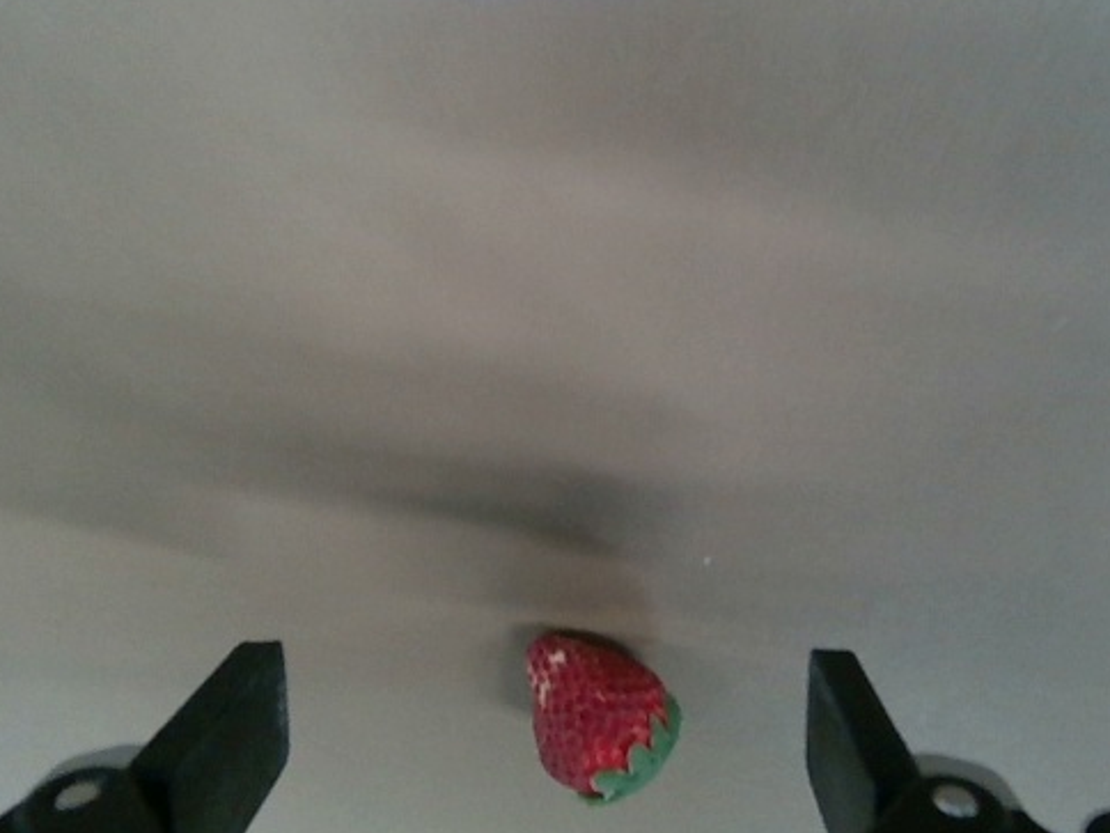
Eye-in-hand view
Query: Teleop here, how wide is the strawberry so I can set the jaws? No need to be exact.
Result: 31 mm
